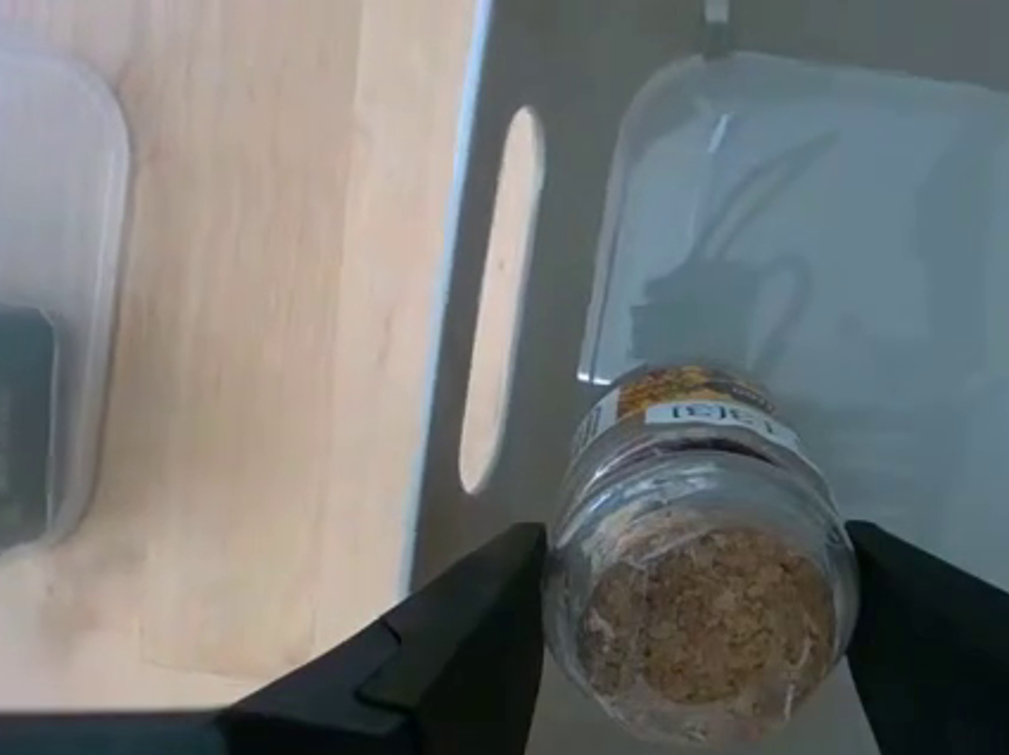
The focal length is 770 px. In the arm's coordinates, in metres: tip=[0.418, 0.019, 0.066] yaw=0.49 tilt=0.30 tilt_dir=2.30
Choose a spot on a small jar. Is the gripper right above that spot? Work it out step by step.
Small jar: at (696, 582)
Where the gripper would land: (687, 568)
Offset right in the picture: about 0.001 m
Offset up in the picture: about 0.004 m
Picture right, in the arm's axes = (cos(yaw), sin(yaw)) = (cos(0.49), sin(0.49)) = (0.882, 0.471)
Picture up, in the arm's axes = (-sin(yaw), cos(yaw)) = (-0.471, 0.882)
Move = offset right * picture right + offset up * picture up = 0.001 * (0.882, 0.471) + 0.004 * (-0.471, 0.882) = (-0.001, 0.004) m
Goal = tip + move = (0.418, 0.019) + (-0.001, 0.004) = (0.417, 0.023) m
Length of the move = sqrt((-0.001)^2 + 0.004^2) = 0.004 m
Lined up (within 0.02 m)? 0.004 < 0.02, so yes
